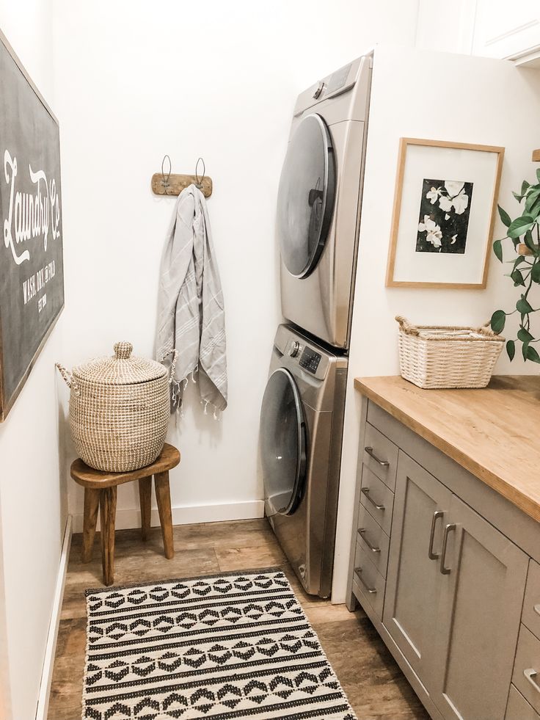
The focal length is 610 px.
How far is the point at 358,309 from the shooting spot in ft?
6.59

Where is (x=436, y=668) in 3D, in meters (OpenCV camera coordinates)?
(0.43, 0.80, 1.57)

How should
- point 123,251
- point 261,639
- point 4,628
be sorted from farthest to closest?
1. point 123,251
2. point 261,639
3. point 4,628

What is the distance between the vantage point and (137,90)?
2309mm

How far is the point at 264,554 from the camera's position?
8.25ft

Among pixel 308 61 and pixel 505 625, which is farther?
pixel 308 61

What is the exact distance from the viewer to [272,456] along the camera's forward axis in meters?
2.48

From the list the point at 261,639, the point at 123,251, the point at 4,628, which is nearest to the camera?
the point at 4,628

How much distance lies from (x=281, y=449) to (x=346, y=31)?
169cm

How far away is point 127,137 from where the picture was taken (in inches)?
91.8

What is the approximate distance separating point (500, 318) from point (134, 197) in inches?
56.6

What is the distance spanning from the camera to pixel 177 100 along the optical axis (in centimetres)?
236

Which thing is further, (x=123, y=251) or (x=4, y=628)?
(x=123, y=251)

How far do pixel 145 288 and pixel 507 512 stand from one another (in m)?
1.68

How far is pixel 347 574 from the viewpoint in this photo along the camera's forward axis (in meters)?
2.19

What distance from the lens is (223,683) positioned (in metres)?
1.80

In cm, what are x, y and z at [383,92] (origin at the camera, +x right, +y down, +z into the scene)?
(35, -82, 186)

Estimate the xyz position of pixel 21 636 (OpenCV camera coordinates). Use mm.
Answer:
(-532, 592, 1303)

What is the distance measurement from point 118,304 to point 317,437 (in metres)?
1.00

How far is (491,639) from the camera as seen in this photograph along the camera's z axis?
1334mm

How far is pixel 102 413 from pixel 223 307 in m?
0.67

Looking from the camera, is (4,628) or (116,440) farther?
(116,440)

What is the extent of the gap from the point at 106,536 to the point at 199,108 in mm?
1664
